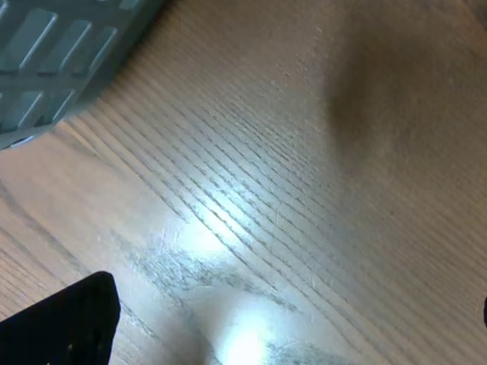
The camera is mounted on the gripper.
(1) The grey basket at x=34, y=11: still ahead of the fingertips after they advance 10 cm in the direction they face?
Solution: No.
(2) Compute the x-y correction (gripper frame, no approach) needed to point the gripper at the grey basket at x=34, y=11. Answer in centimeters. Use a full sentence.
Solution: The in-plane displacement from the gripper axis to the grey basket at x=34, y=11 amounts to 9 cm to the left and 6 cm up.
